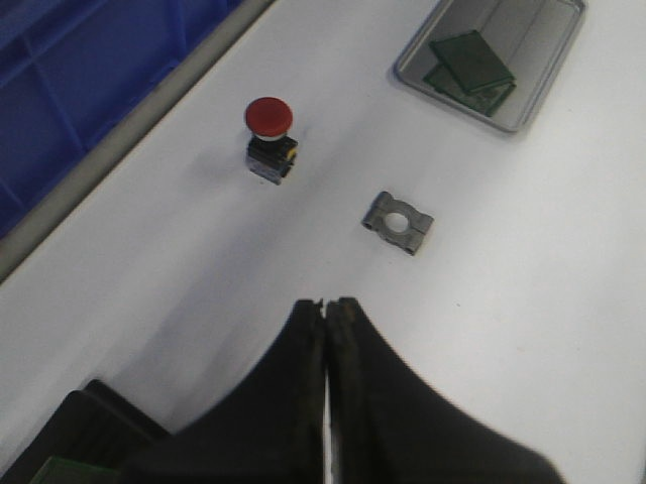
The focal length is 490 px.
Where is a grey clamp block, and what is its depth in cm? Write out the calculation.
Position in the image: (399, 223)
Endpoints: (370, 206), (423, 237)
Size in the image = √((423 − 370)² + (237 − 206)²) = 61 px
Actual size ≈ 5.3 cm
Depth = focal length × actual size ÷ size in the image = 490 × 5.3 ÷ 61 = 42.6 cm
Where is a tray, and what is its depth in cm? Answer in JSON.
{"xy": [530, 34], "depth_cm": 56.3}
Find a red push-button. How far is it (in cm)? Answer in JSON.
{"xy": [270, 131], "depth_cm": 39.1}
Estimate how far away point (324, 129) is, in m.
0.488
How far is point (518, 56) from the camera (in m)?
0.546
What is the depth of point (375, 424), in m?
0.068
